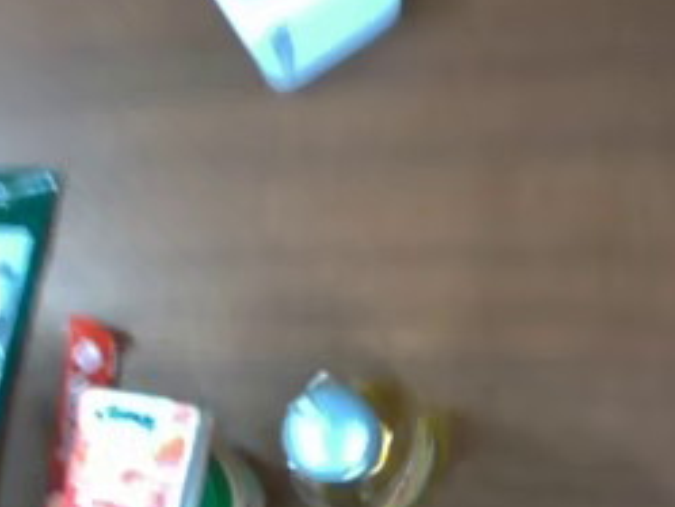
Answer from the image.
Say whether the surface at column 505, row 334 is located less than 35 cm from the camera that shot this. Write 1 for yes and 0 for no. 0
